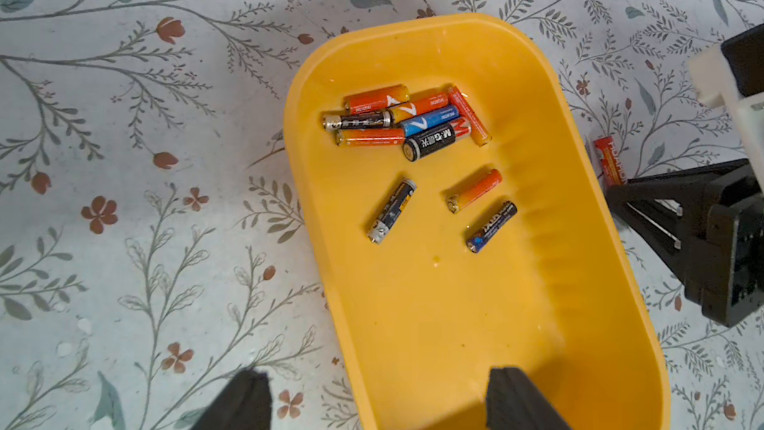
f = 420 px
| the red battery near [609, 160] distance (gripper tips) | 28.1 cm |
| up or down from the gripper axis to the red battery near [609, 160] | down |
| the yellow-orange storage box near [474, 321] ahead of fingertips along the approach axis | 12.5 cm |
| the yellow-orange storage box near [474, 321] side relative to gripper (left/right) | right |
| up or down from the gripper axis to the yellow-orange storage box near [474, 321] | down |
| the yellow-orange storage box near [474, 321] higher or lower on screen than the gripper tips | higher |
